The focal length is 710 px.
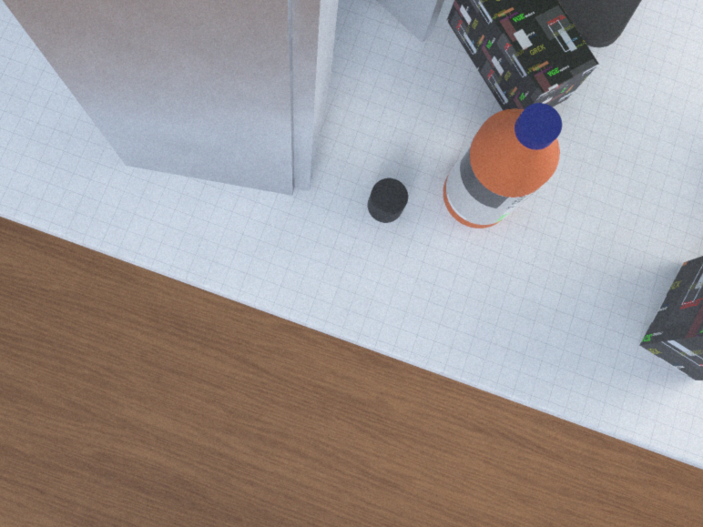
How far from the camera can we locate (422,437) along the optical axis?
1.370 meters

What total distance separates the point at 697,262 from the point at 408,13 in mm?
350

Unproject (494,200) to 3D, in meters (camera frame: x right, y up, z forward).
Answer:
(0.115, 0.051, 0.572)

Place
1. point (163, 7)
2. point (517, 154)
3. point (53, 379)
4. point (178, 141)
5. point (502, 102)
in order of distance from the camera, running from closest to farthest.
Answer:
point (163, 7), point (517, 154), point (178, 141), point (502, 102), point (53, 379)

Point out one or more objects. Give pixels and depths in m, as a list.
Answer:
- bottle (504, 165): 0.526 m
- box (522, 45): 0.614 m
- cylinder (387, 200): 0.624 m

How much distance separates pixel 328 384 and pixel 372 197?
2.656ft

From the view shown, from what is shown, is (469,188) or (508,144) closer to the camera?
(508,144)

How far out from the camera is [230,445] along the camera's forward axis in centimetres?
134.1

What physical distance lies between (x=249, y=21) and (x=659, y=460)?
1332 millimetres

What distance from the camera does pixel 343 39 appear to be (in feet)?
2.250

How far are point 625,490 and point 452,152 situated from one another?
3.265 ft

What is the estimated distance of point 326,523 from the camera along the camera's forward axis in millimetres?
1328

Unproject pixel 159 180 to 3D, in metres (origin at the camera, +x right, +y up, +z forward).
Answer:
(-0.175, 0.076, 0.647)

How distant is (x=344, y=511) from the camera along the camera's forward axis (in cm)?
133.4

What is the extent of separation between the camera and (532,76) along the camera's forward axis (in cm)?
60.9

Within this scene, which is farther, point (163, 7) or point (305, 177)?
point (305, 177)

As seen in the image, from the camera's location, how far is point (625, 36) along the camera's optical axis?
0.709m

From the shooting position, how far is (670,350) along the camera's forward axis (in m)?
0.618
